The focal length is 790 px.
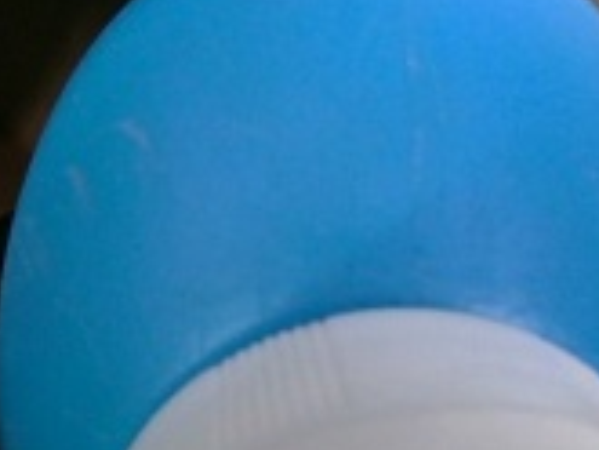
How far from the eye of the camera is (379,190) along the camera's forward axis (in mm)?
75

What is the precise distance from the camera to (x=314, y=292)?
0.07 meters

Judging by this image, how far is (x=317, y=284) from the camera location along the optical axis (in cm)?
7.4

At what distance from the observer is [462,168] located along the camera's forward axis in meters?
0.08

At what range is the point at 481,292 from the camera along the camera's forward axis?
7.6cm

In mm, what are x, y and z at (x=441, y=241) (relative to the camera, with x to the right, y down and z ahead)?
(13, 2, 76)

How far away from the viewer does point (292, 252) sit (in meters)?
0.07

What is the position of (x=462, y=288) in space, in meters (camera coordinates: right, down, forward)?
(0.015, 0.006, 0.076)

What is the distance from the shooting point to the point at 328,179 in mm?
75

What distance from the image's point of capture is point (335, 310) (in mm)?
74

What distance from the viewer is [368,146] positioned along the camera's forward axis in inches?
2.97
